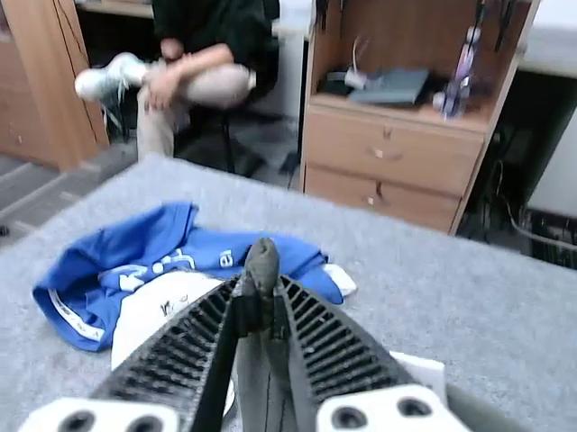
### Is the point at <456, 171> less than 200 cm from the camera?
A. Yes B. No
A.

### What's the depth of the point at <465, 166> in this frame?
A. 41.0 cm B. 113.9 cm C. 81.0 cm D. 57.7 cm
B.

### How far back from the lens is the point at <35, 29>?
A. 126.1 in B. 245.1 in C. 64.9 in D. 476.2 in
C.

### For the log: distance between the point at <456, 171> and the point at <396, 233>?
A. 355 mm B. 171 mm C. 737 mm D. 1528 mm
C.

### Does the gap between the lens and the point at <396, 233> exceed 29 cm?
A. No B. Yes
B.

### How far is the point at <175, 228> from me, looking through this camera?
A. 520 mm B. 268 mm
A.

